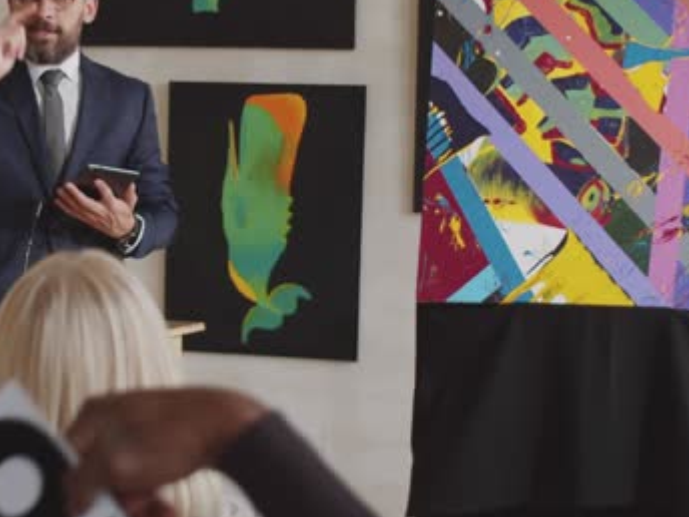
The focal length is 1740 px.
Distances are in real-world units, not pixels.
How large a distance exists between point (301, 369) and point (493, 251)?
185cm

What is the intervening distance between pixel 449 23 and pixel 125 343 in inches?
81.3

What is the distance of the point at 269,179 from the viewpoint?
203 inches

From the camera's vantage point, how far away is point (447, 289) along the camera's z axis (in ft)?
11.2

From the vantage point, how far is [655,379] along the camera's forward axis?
11.0ft

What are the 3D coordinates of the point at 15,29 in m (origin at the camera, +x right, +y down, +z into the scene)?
(-0.66, -0.46, 3.45)

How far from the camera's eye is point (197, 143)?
5.18 meters

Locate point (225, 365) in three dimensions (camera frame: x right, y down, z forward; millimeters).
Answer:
(-358, 323, 5231)

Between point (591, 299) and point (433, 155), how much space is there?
409 mm

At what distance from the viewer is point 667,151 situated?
3361mm

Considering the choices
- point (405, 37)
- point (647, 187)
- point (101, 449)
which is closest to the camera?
point (101, 449)

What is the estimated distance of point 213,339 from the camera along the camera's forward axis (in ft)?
17.1

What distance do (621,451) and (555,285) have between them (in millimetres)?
337

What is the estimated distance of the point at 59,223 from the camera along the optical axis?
12.3 ft

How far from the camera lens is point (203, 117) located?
5176mm

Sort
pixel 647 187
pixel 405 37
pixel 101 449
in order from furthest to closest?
pixel 405 37
pixel 647 187
pixel 101 449

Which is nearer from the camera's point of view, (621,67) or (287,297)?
(621,67)

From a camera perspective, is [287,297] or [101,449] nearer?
[101,449]

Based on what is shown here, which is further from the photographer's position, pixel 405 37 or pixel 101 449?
pixel 405 37

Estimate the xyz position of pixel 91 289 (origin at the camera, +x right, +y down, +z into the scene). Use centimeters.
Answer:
(-22, 3, 147)

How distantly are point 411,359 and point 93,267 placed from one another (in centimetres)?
363

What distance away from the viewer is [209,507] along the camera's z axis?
1537 mm

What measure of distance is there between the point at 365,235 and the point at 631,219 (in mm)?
1821
